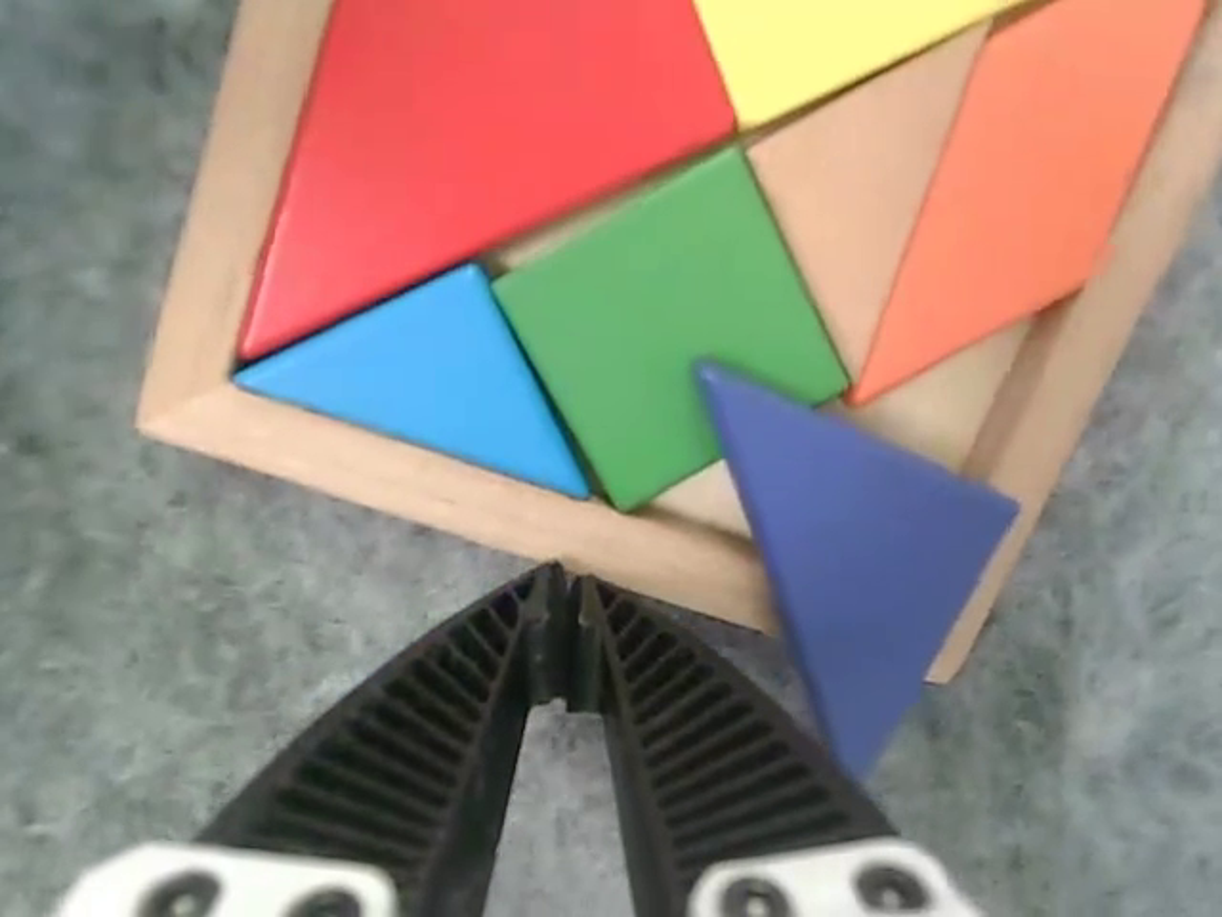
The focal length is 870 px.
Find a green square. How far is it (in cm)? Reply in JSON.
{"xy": [667, 316], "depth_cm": 11.6}
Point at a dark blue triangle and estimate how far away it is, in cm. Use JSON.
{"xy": [848, 535], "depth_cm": 11.9}
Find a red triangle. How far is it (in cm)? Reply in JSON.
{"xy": [478, 134], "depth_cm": 10.8}
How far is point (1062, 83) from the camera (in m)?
0.113
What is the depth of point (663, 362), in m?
0.117
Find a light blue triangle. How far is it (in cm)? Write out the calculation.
Pixel: (421, 381)
Opposite edges: (410, 441), (467, 265)
Apparent size = sqrt((467 - 410)^2 + (441 - 265)^2) = 185 px
Actual size: about 2.5 cm
Distance = focal length * actual size / apparent size = 870 * 2.5 / 185 = 11.8 cm
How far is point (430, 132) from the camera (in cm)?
10.8
